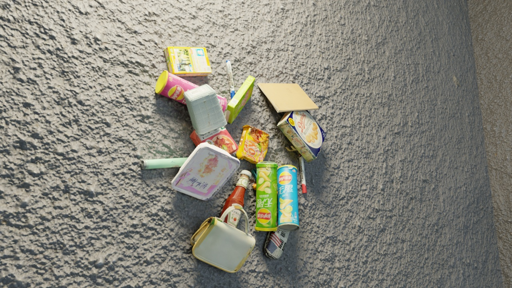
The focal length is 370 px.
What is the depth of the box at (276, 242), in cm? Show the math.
Edges: (280, 229), (271, 258)
Actual size across the view ≈ 10.1 cm
Apparent size = √((280 − 271)² + (258 − 229)²) = 30 px
Distance from the camera = focal length × actual size ÷ apparent size = 370 × 10.1 ÷ 30 = 124.6 cm
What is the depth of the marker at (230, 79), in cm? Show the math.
Edges: (227, 59), (232, 97)
Actual size across the view ≈ 13.0 cm
Apparent size = √((232 − 227)² + (97 − 59)²) = 38 px
Distance from the camera = focal length × actual size ÷ apparent size = 370 × 13.0 ÷ 38 = 126.6 cm
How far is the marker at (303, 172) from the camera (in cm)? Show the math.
Edges: (300, 155), (304, 193)
Actual size across the view ≈ 14.2 cm
Apparent size = √((304 − 300)² + (193 − 155)²) = 38 px
Distance from the camera = focal length × actual size ÷ apparent size = 370 × 14.2 ÷ 38 = 138.3 cm
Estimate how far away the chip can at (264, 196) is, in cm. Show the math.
Edges: (266, 161), (265, 231)
Actual size across the view ≈ 22.5 cm
Apparent size = √((266 − 265)² + (231 − 161)²) = 70 px
Distance from the camera = focal length × actual size ÷ apparent size = 370 × 22.5 ÷ 70 = 118.9 cm
